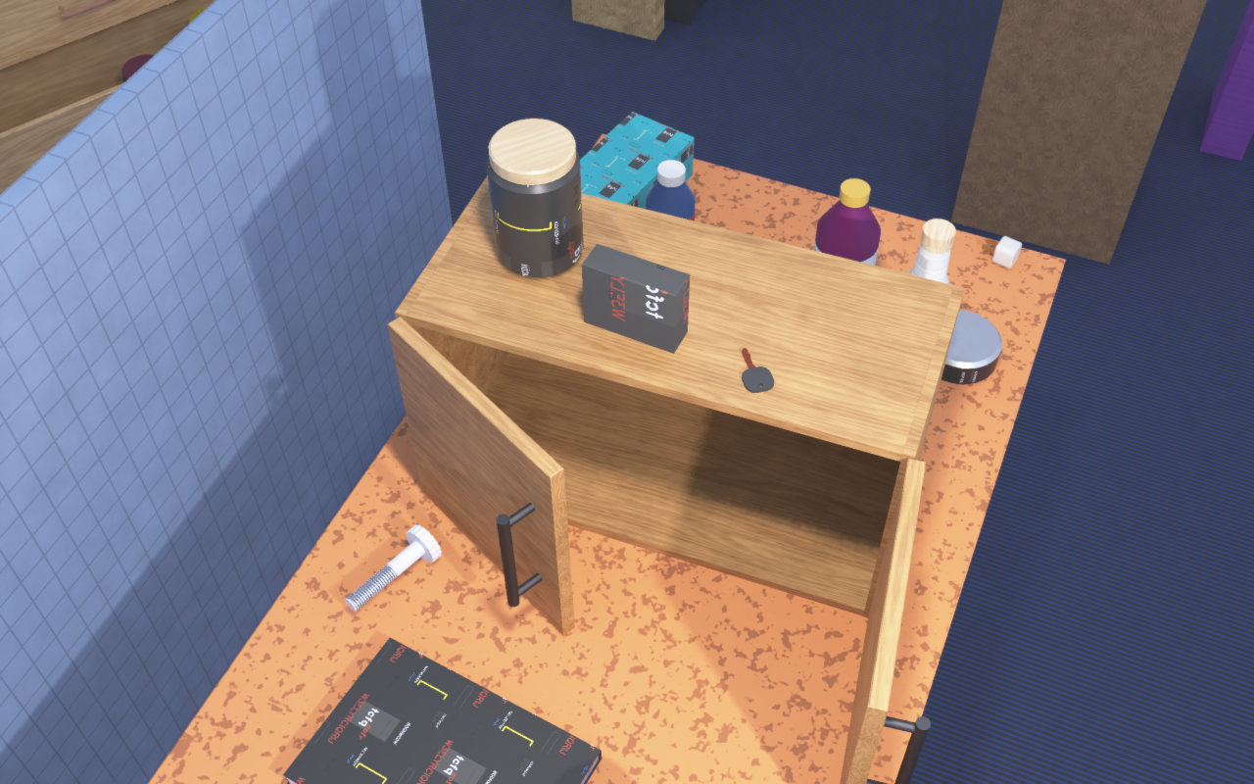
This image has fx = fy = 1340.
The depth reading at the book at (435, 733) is 3.8 feet.
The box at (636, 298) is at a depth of 3.6 feet.
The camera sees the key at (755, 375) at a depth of 3.6 feet.
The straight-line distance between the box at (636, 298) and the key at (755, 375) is 0.4 feet.
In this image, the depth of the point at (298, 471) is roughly 5.8 feet.
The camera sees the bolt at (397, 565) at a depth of 4.1 feet.
